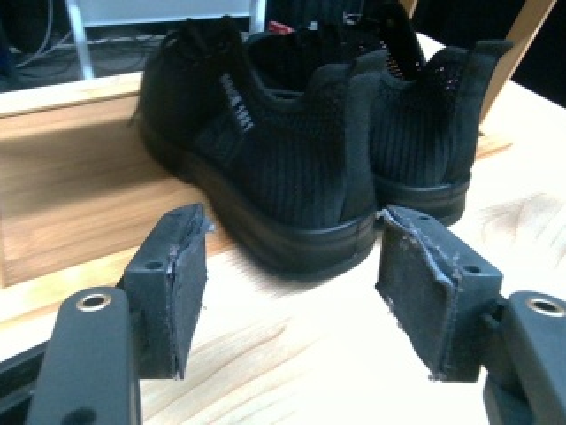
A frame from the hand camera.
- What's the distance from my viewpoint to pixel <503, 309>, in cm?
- 7.3 cm.
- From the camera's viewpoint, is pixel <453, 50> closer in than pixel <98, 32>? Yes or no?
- Yes.
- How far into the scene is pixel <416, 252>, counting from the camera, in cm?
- 8.8 cm.
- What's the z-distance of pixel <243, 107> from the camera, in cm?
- 22.6 cm.
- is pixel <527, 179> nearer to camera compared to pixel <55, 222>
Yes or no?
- No.
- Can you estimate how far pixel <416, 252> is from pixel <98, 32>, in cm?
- 207.8 cm.
